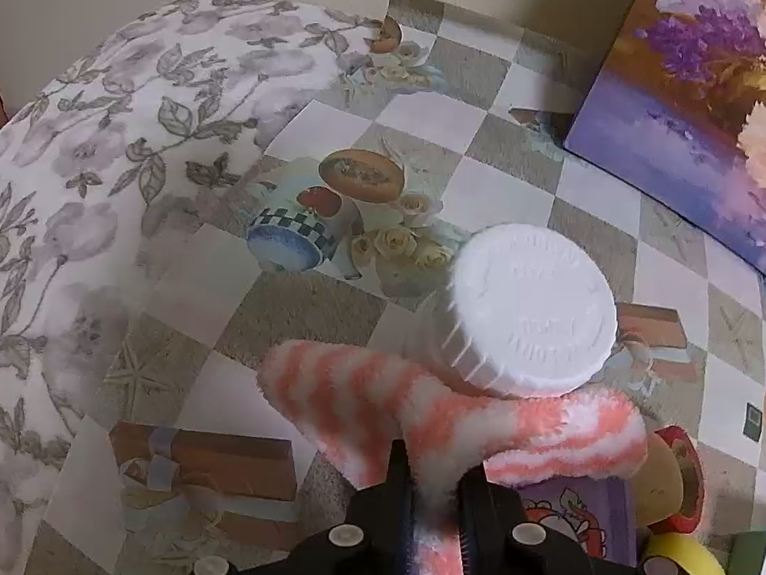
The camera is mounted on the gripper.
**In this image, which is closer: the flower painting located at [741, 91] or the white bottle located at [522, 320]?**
The white bottle.

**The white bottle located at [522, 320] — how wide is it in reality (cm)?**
4.7 cm.

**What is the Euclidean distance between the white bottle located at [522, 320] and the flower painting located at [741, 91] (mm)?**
281 mm.

